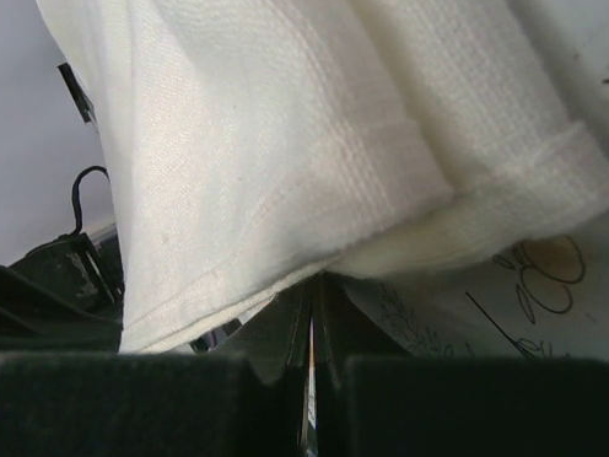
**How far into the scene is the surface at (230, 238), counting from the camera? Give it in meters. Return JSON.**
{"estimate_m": 0.109}

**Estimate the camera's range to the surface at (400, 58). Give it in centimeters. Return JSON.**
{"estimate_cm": 6.7}

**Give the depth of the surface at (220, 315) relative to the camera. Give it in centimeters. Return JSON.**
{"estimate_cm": 11.8}

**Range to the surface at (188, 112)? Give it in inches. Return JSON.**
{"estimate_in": 4.7}

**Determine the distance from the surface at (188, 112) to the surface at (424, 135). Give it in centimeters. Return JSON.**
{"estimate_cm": 6.9}

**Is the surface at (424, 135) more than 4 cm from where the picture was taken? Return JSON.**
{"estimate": true}

